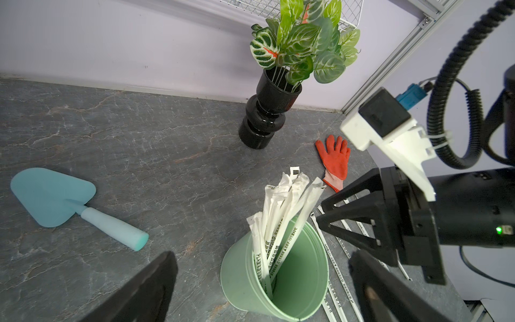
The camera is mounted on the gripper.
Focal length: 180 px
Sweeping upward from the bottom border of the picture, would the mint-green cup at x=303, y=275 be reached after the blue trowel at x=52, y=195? No
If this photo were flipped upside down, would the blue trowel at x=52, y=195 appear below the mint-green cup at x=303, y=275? Yes
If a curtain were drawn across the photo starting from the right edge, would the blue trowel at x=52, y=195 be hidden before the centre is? No
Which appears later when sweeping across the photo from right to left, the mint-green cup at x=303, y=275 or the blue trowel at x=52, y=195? The blue trowel
